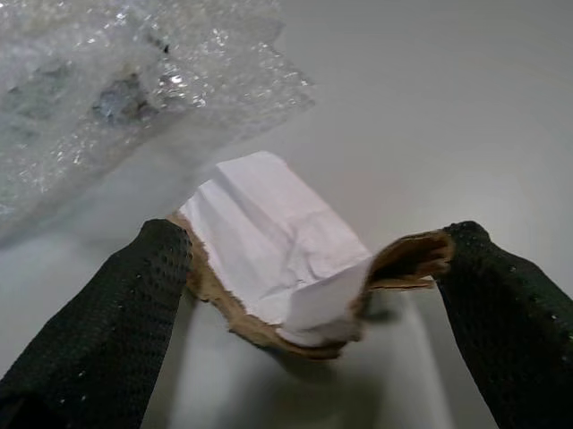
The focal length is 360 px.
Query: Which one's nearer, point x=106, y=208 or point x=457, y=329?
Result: Point x=457, y=329 is in front.
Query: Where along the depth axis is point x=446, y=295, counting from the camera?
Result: It's about 3 inches away.
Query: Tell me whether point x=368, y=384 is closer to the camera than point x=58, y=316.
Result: nope
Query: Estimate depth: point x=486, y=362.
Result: 3 inches from the camera.
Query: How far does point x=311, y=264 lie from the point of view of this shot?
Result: Estimated at 4 inches.
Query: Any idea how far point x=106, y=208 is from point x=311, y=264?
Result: Looks like 3 inches.
